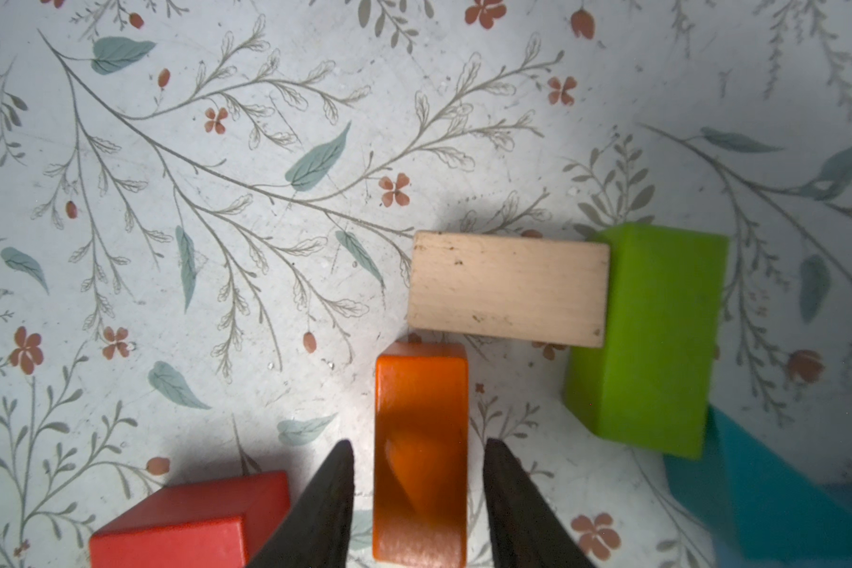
Expressed in the hand's own frame, the displacement to the orange block at (420, 388) is 0.1 cm left, 1.5 cm up and 1.1 cm forward.
The teal block at (770, 491) lies to the gripper's right.
The up/down offset of the green block at (645, 339) from the tool axis, in the tool frame, is 3.2 cm up.
For a straight-on approach to the tan block at (507, 287), shift the end effector 2.5 cm right and 4.2 cm up.
The vertical component of the red block at (194, 522)'s offset from the gripper axis, in the wrist image, is 2.7 cm down.
